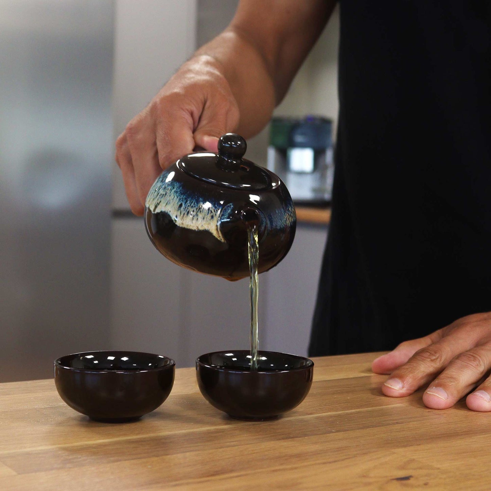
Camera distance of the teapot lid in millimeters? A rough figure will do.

752

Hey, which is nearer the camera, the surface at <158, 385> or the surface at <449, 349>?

surface at <158, 385>

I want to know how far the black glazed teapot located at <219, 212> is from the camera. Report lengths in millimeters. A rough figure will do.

728

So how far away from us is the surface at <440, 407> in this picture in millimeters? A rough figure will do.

796

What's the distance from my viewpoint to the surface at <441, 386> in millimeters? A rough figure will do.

815

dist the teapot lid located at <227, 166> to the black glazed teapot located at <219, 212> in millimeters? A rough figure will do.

41

